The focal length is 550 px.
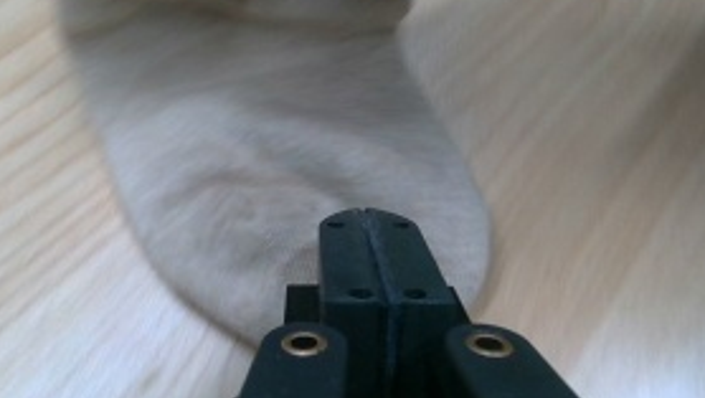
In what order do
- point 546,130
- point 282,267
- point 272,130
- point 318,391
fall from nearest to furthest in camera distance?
point 318,391
point 282,267
point 272,130
point 546,130

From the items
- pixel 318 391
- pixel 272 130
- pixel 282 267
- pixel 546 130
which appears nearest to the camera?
pixel 318 391

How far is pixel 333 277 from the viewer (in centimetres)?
8.2

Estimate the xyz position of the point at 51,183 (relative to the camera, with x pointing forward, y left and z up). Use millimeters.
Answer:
(124, 71, 4)

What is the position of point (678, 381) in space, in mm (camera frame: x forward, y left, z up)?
(112, -64, -36)

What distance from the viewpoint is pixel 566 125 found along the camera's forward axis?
0.146 metres

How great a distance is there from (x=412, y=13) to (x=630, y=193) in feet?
0.251

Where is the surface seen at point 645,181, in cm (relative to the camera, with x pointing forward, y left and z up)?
(13.7, -7.0, 0.4)

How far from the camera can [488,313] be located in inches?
4.45

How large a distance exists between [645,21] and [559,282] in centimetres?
9.4

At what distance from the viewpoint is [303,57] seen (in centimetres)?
14.3

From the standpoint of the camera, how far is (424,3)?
166mm

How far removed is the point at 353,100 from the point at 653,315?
8.0 cm

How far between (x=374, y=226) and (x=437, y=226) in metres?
0.016

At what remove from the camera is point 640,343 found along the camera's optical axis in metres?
0.115

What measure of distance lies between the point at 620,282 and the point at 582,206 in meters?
0.020

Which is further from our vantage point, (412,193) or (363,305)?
(412,193)

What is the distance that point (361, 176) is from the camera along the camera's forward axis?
4.51 inches

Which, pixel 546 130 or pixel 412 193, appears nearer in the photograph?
pixel 412 193

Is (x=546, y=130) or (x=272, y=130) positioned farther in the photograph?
(x=546, y=130)

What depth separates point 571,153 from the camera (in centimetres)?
14.1

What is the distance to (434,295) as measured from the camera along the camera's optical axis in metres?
0.079

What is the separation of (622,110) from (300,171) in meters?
0.089
